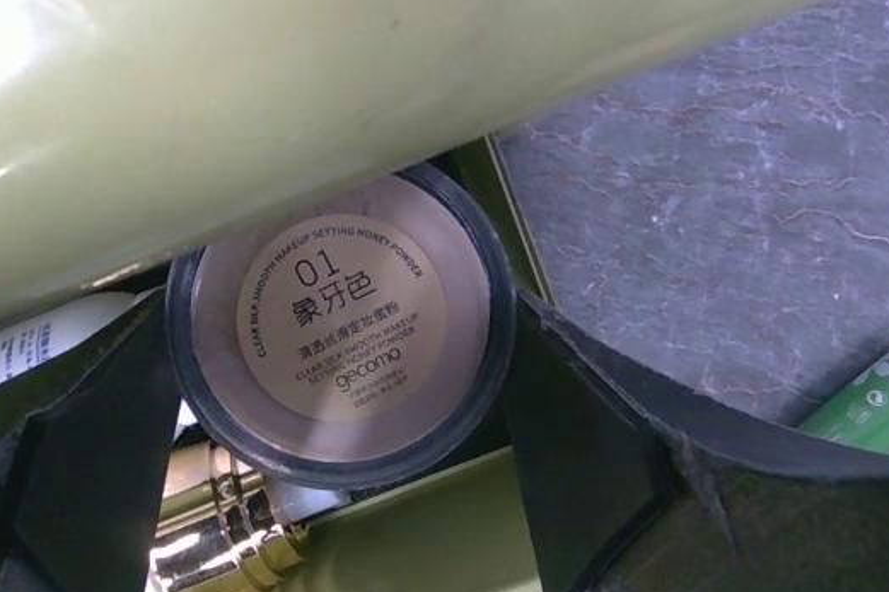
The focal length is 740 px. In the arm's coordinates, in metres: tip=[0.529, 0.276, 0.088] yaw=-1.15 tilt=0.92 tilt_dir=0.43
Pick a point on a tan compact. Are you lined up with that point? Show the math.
Tan compact: at (340, 326)
Spot straight below the gripper: (341, 303)
Offset right in the picture ≈ 0.001 m
Offset up in the picture ≈ -0.001 m
Picture right, in the arm's axes = (cos(yaw), sin(yaw)) = (cos(-1.15), sin(-1.15)) = (0.408, -0.913)
Picture up, in the arm's axes = (-sin(yaw), cos(yaw)) = (0.913, 0.408)
Move = offset right · picture right + offset up · picture up = 0.001 · (0.408, -0.913) + (-0.001) · (0.913, 0.408) = (-0.001, -0.001) m
New position = tip + move = (0.529, 0.276) + (-0.001, -0.001) = (0.528, 0.275) m
Length of the move = √((-0.001)² + (-0.001)²) = 0.001 m
Lined up (within 0.02 m)? 0.001 < 0.02, so yes
